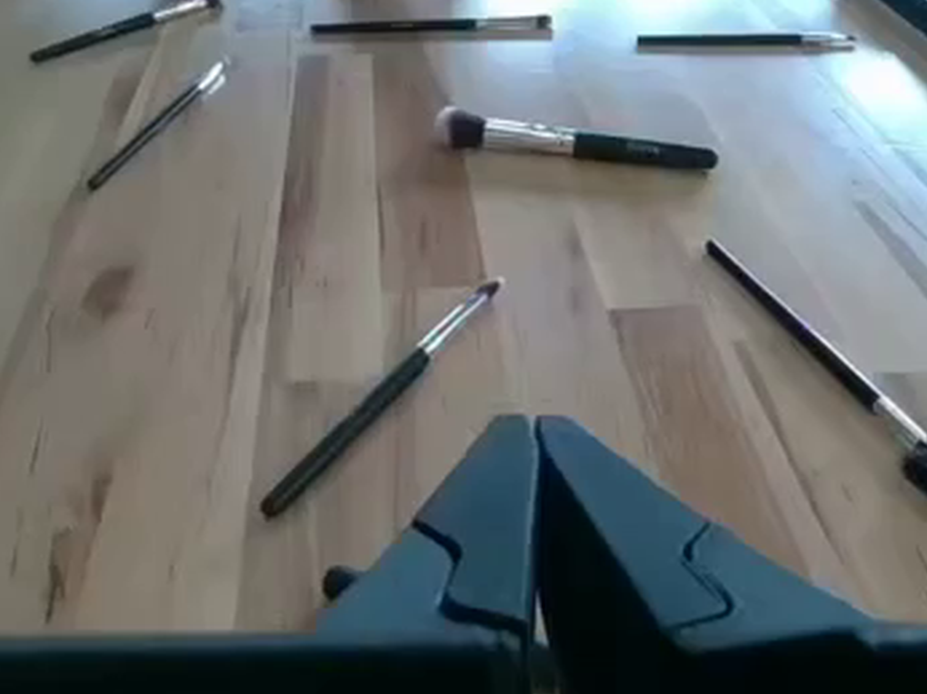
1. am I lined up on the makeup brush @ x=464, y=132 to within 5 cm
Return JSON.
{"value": true}
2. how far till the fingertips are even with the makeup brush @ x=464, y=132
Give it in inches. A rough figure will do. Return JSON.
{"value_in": 14}
